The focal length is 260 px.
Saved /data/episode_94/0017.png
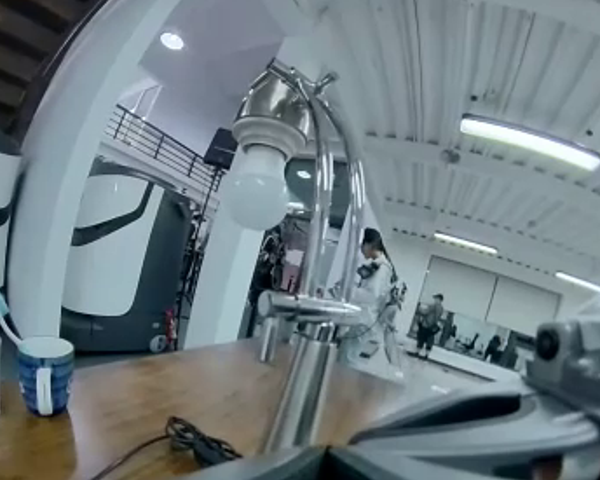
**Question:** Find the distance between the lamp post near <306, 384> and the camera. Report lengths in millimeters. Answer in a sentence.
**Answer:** The z-distance from the camera to the lamp post near <306, 384> is 104 millimetres.

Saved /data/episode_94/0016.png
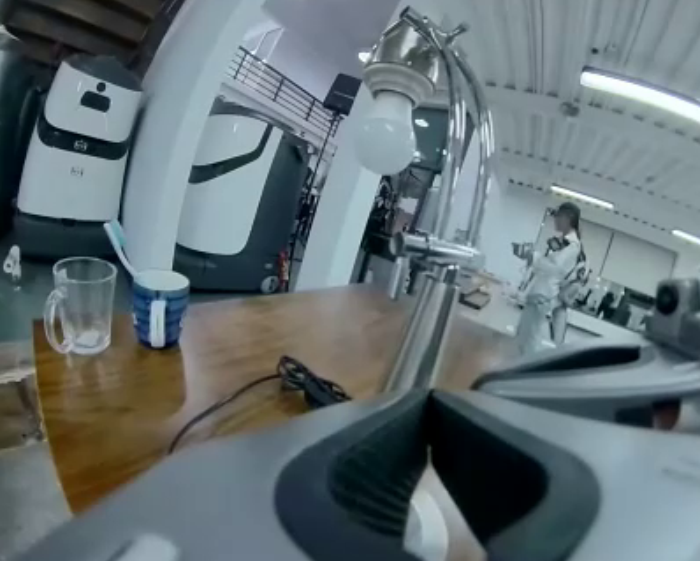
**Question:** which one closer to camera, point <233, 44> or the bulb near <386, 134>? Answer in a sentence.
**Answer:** Looking at point <233, 44> and the bulb near <386, 134>, what sits nearer the lens is the bulb near <386, 134>.

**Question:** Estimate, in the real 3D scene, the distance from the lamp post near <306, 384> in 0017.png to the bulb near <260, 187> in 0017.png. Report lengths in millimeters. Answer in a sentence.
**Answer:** The vector from the lamp post near <306, 384> in 0017.png to the bulb near <260, 187> in 0017.png has a length of 132 millimetres.

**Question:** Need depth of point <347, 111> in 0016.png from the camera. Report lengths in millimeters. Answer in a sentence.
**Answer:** In camera coordinates, point <347, 111> in 0016.png has a depth of 1708 millimetres.

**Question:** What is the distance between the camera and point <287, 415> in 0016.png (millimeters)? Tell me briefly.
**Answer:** Point <287, 415> in 0016.png is at a depth of 295 millimetres.

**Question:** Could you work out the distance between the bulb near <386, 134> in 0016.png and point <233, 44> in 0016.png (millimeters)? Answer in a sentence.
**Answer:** A string stretched from the bulb near <386, 134> in 0016.png to point <233, 44> in 0016.png would measure 1116 millimetres.

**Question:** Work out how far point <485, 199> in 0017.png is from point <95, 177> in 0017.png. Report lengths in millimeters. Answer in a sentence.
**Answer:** As the crow flies, point <485, 199> in 0017.png to point <95, 177> in 0017.png is 3892 millimetres.

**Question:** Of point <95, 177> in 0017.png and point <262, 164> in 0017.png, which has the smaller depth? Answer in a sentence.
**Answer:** Of point <95, 177> in 0017.png and point <262, 164> in 0017.png, the shallower in depth is point <262, 164> in 0017.png.

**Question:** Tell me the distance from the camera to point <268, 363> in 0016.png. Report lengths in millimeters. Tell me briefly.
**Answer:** The depth of point <268, 363> in 0016.png is 390 millimetres.

